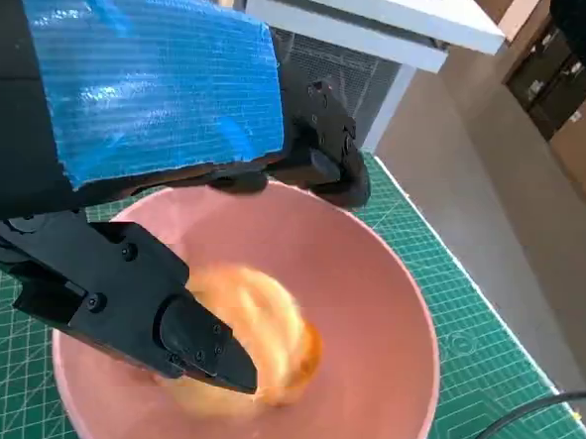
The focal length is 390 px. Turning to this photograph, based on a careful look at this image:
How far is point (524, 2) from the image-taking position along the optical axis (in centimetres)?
260.2

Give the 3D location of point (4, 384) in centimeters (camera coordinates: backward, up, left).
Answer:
(-22.9, -9.9, 17.4)

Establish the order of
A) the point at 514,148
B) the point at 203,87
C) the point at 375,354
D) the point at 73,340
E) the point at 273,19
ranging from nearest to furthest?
the point at 203,87 → the point at 73,340 → the point at 375,354 → the point at 273,19 → the point at 514,148

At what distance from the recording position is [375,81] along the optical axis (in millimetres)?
1160

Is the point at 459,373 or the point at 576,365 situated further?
the point at 576,365

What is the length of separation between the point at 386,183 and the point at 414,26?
0.65 m

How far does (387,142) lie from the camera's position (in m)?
1.94

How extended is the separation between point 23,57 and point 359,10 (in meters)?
1.02

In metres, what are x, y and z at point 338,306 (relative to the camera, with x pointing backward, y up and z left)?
(-0.284, -0.063, -0.033)

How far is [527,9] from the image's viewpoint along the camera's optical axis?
255.3 centimetres

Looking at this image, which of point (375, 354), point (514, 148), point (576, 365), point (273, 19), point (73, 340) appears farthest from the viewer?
point (514, 148)

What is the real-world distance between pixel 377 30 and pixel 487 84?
7.509ft

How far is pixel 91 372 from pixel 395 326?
0.17 metres

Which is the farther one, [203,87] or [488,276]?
[488,276]

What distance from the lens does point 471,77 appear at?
9.345 ft

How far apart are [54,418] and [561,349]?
1538 mm

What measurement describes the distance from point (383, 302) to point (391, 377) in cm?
4.9

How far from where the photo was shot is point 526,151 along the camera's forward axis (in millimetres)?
2270

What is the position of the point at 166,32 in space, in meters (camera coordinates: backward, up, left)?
(-0.060, 0.029, 0.020)

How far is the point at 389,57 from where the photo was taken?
1010mm

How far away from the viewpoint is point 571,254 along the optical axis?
66.71 inches

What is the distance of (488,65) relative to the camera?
3.08m
